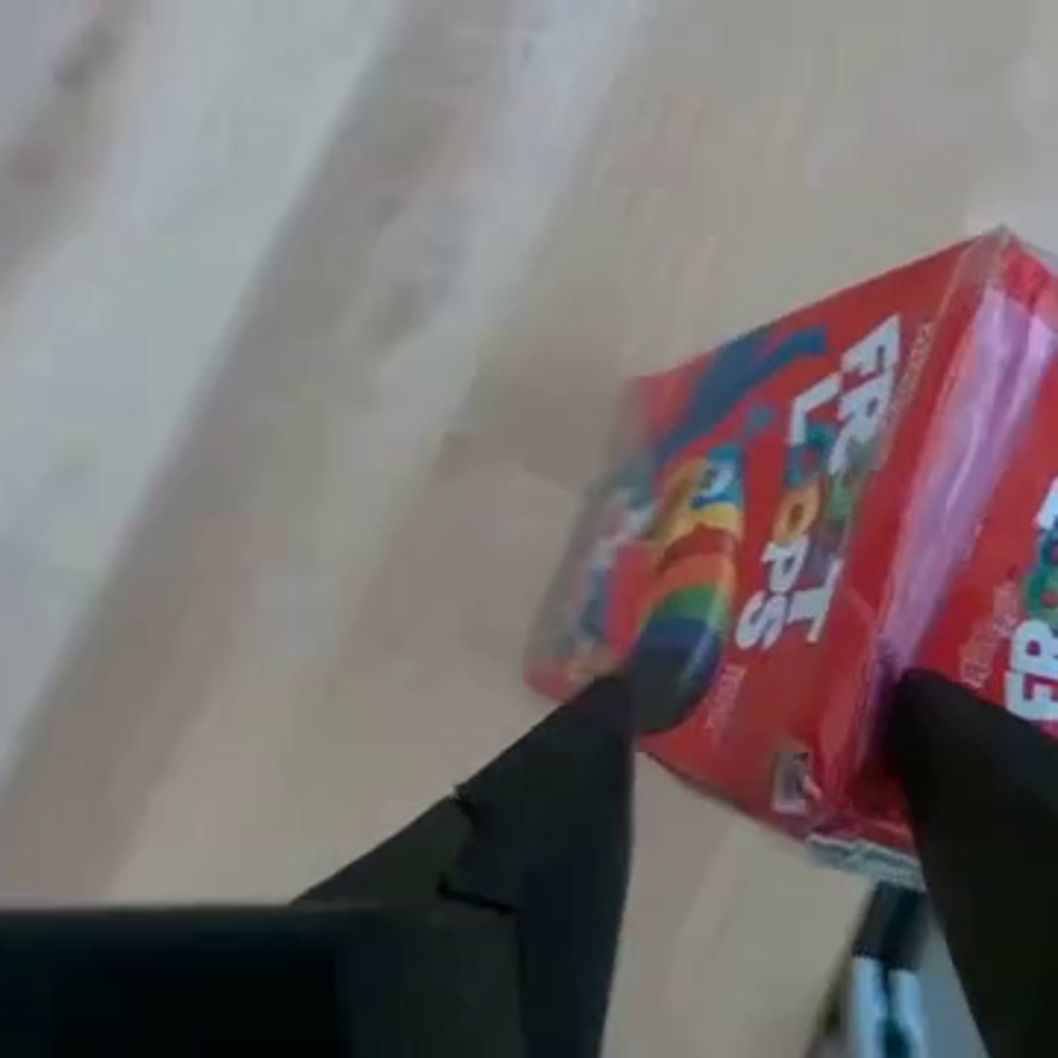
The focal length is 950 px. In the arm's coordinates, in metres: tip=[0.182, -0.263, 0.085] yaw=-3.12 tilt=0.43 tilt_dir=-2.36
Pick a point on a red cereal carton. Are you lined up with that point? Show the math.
Red cereal carton: pixel (883, 530)
Where the gripper would land: (759, 705)
Error right in the picture ≈ 0.010 m
Error up in the picture ≈ 0.020 m
Picture right, in the arm's axes = (cos(yaw), sin(yaw)) = (cos(-3.12), sin(-3.12)) = (-1.000, -0.022)
Picture up, in the arm's axes = (-sin(yaw), cos(yaw)) = (0.022, -1.000)
Move = error right * picture right + error up * picture up = 0.010 * (-1.000, -0.022) + 0.020 * (0.022, -1.000) = (-0.010, -0.020) m
Goal = tip + move = (0.182, -0.263) + (-0.010, -0.020) = (0.172, -0.283) m
Length of the move = sqrt((-0.010)^2 + (-0.020)^2) = 0.022 m
Lined up (within 0.02 m)? 0.022 >= 0.02, so no
